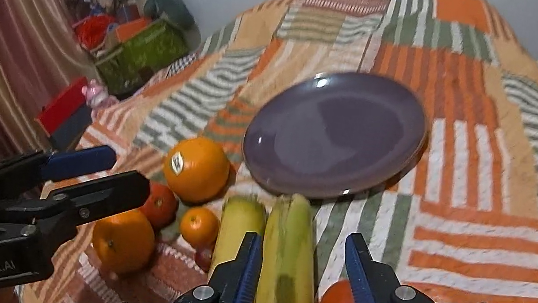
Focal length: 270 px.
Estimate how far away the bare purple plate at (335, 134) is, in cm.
27.7
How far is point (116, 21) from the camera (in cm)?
115.5
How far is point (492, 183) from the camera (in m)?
0.20
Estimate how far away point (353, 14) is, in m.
0.48
